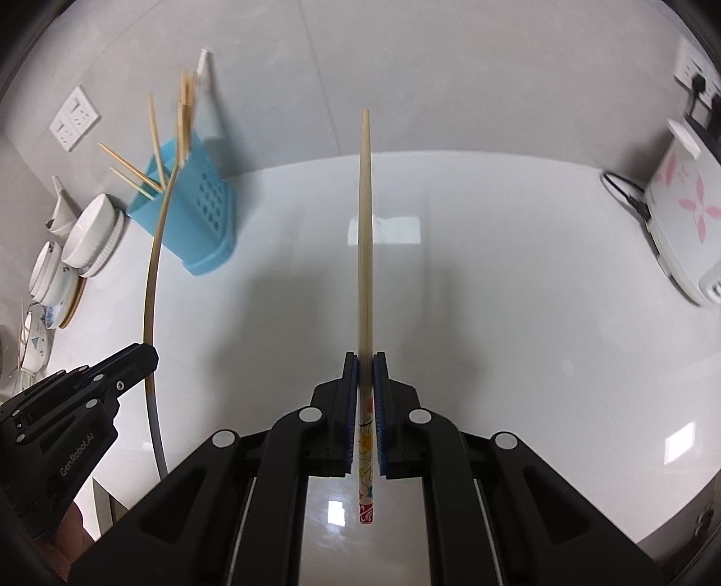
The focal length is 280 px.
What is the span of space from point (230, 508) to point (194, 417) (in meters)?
0.25

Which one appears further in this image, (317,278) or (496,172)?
(496,172)

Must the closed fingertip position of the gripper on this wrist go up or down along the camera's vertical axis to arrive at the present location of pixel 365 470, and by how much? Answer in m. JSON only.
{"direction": "down", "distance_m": 0.051}

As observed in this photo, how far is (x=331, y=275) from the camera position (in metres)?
0.29

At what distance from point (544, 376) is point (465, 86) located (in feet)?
1.09

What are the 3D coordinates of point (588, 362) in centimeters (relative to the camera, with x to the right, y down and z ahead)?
(22.0, 6.8, 20.6)

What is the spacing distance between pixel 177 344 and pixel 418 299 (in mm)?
289

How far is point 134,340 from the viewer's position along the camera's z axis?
29.3 centimetres

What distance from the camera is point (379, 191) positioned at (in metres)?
0.33

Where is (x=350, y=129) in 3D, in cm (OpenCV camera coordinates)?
(-2.2, -22.4, 32.8)

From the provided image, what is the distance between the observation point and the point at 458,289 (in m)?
0.26

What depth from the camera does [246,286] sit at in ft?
0.98

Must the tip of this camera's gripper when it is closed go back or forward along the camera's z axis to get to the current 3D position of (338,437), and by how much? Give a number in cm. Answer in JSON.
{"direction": "back", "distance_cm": 5.5}

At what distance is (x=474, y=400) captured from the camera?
0.703ft

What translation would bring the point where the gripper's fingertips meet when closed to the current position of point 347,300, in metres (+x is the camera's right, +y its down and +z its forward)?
(-0.021, -0.031, 0.143)

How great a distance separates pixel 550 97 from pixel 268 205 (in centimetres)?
41.5

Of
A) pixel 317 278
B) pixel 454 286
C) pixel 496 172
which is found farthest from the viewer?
pixel 496 172

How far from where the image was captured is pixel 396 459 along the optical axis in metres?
0.07

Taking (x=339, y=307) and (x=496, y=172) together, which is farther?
(x=496, y=172)

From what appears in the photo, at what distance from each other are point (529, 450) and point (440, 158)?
1.228 feet

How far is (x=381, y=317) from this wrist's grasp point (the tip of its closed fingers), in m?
0.13

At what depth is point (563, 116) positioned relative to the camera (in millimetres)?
249

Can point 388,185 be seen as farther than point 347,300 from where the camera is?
Yes

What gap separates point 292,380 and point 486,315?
0.19 metres

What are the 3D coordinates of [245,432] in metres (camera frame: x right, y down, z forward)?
(-0.118, 0.134, 0.226)

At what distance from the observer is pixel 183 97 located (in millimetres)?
211

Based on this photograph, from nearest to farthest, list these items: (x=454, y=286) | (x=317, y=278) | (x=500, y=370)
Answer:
(x=500, y=370), (x=454, y=286), (x=317, y=278)
